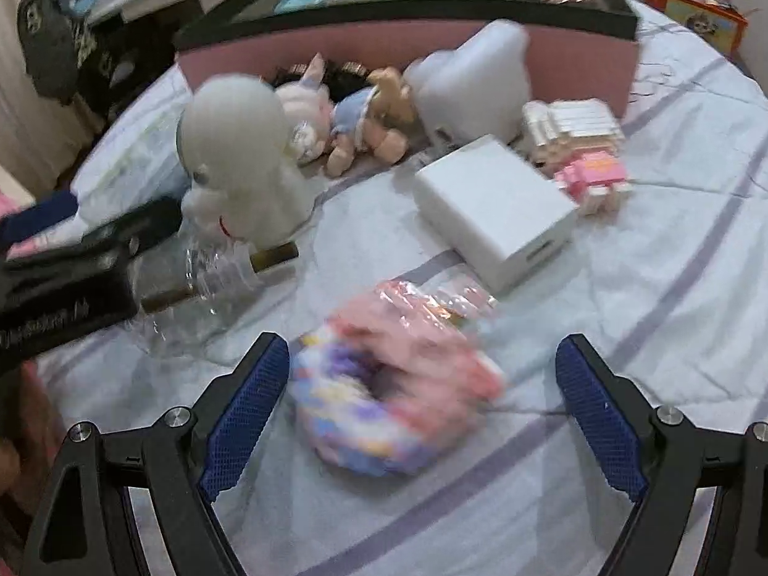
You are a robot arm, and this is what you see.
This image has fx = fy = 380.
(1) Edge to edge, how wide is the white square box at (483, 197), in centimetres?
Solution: Close to 5.2 centimetres.
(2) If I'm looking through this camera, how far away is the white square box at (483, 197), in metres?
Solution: 0.129 metres.
